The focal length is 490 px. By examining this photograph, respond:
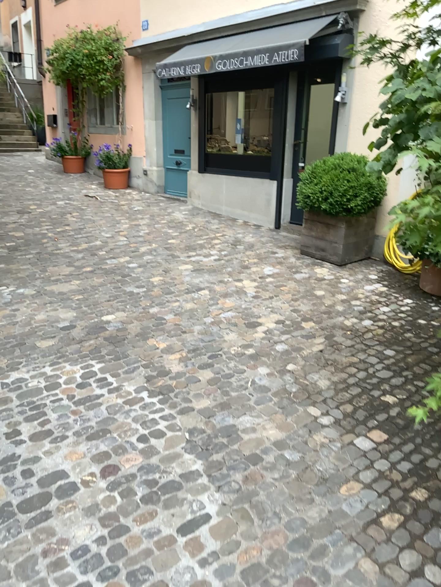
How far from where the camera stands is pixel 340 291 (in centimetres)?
459

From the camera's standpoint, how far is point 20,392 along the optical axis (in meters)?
2.82

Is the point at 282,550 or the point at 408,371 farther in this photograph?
the point at 408,371

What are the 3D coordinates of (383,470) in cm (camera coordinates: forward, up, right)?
(231, -86, 77)

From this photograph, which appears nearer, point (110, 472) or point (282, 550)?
point (282, 550)

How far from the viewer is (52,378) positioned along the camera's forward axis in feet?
9.75

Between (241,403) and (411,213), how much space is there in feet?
6.29

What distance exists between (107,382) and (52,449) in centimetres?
63

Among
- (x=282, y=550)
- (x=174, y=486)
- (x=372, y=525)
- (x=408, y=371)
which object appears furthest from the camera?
(x=408, y=371)

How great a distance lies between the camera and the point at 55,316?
3824mm

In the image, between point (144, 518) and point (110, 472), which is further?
point (110, 472)

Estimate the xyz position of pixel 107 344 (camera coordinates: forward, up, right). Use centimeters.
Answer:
(342, -40, -78)

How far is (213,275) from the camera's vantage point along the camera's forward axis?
4.86m

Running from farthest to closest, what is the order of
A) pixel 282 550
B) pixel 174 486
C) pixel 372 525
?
pixel 174 486 > pixel 372 525 > pixel 282 550

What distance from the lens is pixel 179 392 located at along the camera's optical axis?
2.89m

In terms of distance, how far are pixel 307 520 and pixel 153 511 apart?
64 centimetres

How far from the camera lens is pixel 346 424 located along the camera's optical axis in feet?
8.66

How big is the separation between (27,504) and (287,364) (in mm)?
1789

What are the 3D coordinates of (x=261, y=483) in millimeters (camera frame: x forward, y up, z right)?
(2199, -884, 189)

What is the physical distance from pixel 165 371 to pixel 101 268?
2.13 meters

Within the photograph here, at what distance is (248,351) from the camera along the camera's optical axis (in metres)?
3.42

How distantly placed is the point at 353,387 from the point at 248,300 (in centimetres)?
150

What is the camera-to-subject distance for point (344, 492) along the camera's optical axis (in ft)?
7.09
